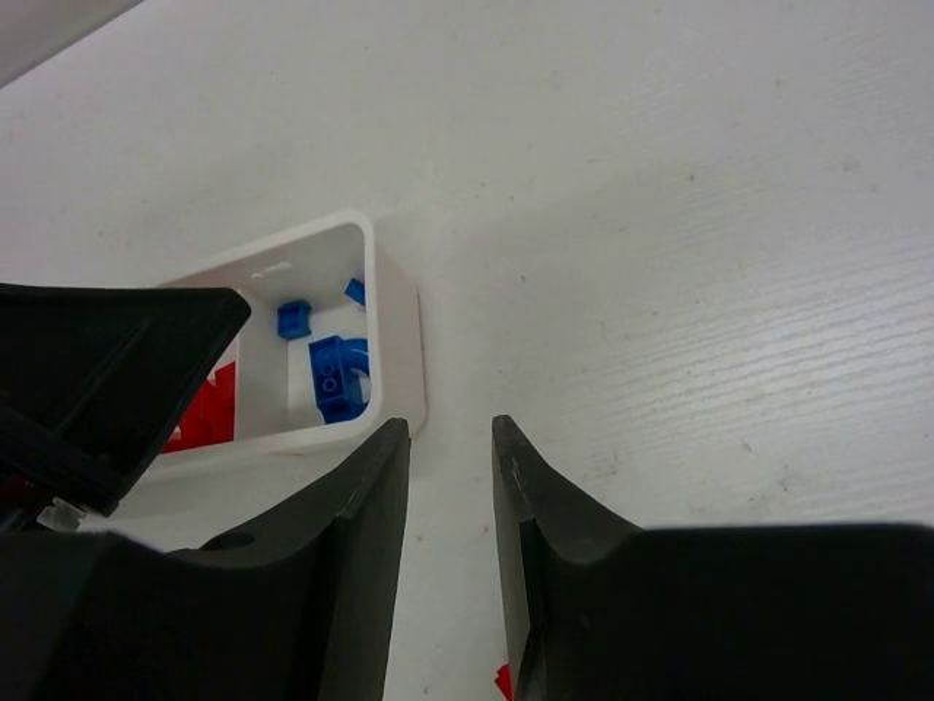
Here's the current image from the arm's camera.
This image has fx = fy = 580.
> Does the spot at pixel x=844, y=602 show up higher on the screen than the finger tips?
no
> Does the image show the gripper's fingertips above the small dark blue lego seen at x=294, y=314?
no
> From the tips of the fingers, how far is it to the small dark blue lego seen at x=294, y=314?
19.0 cm
